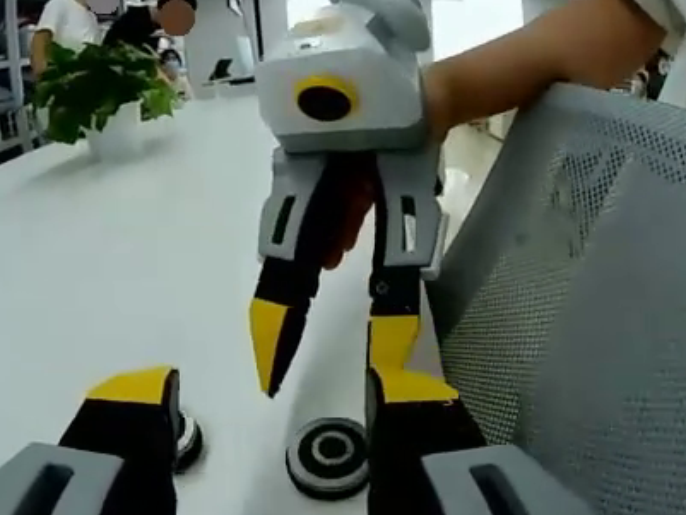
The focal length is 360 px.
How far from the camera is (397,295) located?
0.518ft

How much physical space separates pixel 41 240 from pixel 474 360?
49.8 centimetres

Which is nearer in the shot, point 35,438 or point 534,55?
point 35,438

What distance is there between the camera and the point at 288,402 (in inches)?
7.78

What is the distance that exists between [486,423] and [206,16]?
604.9 centimetres

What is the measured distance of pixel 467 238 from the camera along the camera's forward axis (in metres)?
0.28

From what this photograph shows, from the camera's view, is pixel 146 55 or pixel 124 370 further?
pixel 146 55

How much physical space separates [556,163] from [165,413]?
0.822ft

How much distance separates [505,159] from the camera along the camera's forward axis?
0.840ft

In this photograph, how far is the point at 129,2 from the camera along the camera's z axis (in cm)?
243.8

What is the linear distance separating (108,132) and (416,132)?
751 millimetres

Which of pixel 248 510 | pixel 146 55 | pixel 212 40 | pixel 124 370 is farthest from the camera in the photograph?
pixel 212 40

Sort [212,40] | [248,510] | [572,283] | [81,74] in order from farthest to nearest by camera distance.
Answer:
[212,40], [81,74], [572,283], [248,510]

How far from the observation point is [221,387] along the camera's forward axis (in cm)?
20.3

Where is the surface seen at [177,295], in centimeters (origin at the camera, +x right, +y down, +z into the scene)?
(-13.8, 3.5, 28.1)

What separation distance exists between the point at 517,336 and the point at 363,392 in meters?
0.10

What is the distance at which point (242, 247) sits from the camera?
0.35 meters

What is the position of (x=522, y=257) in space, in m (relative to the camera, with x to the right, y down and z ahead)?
(0.121, 0.004, 0.222)

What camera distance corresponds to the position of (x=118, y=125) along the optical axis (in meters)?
0.64

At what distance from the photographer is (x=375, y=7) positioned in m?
0.13

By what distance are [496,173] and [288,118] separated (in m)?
0.18

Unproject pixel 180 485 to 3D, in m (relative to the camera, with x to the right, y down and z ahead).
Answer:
(-0.074, 0.118, 0.142)

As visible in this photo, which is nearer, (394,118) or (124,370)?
(394,118)
